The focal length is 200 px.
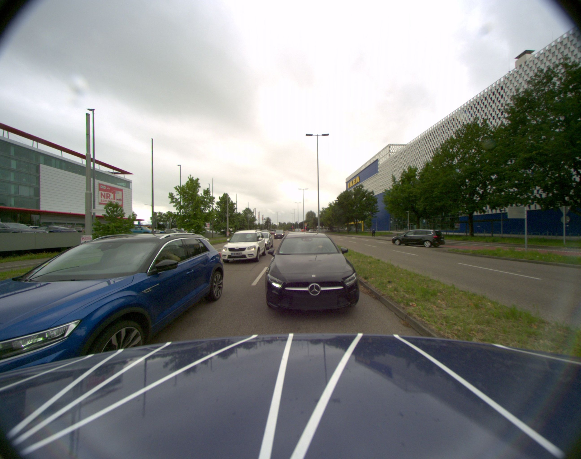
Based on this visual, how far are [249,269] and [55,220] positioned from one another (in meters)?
90.3

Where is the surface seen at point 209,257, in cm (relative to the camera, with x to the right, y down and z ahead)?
(-185, 58, 460)

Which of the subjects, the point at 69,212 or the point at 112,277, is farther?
the point at 69,212

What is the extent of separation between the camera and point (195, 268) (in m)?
3.78

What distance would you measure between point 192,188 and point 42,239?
18128 millimetres

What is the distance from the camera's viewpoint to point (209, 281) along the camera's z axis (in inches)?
167

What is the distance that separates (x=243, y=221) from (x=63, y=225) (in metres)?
49.0

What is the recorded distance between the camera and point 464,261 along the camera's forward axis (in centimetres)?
1070

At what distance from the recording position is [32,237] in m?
15.7

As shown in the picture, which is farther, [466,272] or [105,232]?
[105,232]

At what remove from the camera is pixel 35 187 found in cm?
5868

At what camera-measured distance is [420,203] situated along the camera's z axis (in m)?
35.3

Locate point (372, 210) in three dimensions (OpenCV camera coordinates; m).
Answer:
(24.32, -6.33, 61.46)

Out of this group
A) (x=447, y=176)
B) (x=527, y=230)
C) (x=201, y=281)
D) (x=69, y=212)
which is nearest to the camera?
(x=201, y=281)

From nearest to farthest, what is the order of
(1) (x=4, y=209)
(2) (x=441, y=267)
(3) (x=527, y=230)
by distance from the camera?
(2) (x=441, y=267)
(3) (x=527, y=230)
(1) (x=4, y=209)

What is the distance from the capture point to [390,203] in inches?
1620

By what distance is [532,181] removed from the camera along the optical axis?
58.8 feet

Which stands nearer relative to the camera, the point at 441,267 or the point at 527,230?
the point at 441,267

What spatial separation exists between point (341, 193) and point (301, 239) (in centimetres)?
7139

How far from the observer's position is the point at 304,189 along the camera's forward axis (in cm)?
5285

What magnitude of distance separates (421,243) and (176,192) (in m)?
33.5

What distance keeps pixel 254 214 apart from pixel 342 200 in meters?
31.9

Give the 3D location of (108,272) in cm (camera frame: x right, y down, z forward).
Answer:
(-324, 72, 361)
